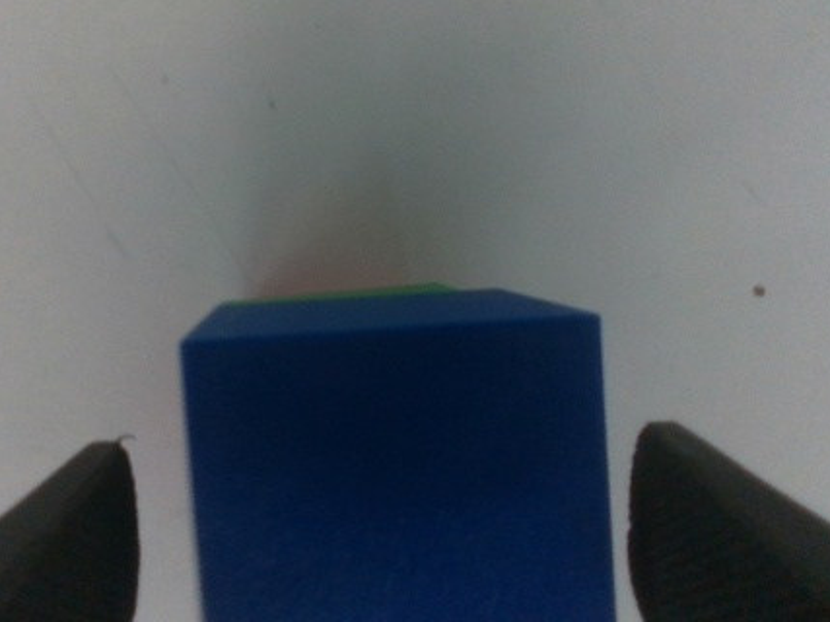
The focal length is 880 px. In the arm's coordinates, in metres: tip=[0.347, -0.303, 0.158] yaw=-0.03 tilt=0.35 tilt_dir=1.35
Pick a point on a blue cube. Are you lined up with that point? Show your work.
Blue cube: at (395, 457)
Where the gripper would land: (382, 458)
Offset right in the picture ≈ 0.002 m
Offset up in the picture ≈ -0.001 m
Picture right, in the arm's axes = (cos(yaw), sin(yaw)) = (cos(-0.03), sin(-0.03)) = (1.000, -0.030)
Picture up, in the arm's axes = (-sin(yaw), cos(yaw)) = (0.030, 1.000)
Move = offset right · picture right + offset up · picture up = 0.002 · (1.000, -0.030) + (-0.001) · (0.030, 1.000) = (0.002, -0.001) m
Target = tip + move = (0.347, -0.303) + (0.002, -0.001) = (0.349, -0.304) m
Length of the move = √(0.002² + (-0.001)²) = 0.002 m
Lined up (within 0.02 m)? 0.002 < 0.02, so yes
